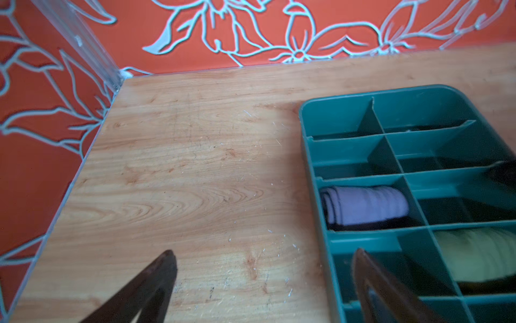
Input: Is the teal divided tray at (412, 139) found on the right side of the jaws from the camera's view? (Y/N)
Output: Y
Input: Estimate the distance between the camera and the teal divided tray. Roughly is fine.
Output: The teal divided tray sits about 28 cm away.
